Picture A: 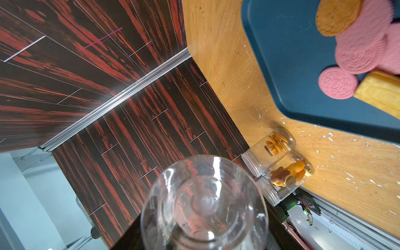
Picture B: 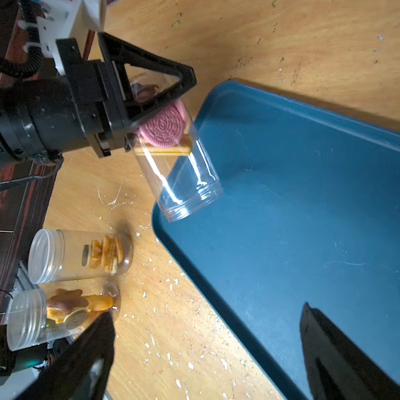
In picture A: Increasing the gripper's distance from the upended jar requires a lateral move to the left.
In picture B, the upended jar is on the left.
